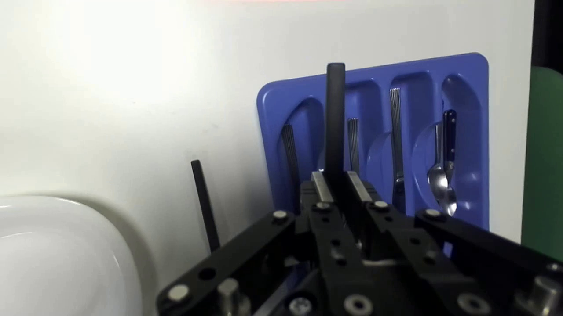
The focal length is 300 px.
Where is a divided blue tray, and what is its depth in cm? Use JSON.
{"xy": [474, 127], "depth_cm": 41.0}
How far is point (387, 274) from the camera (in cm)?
8.9
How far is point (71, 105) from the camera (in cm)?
29.6
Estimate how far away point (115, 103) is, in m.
0.306
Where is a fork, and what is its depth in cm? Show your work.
Position in the image: (334, 114)
Opposite edges: (333, 184), (335, 63)
Size in pixels = √((335 - 333)² + (184 - 63)²) = 121 px
Physical size ≈ 6.4 cm
Distance from the camera = focal length · physical size / size in pixels = 300 · 6.4 / 121 = 15.9 cm
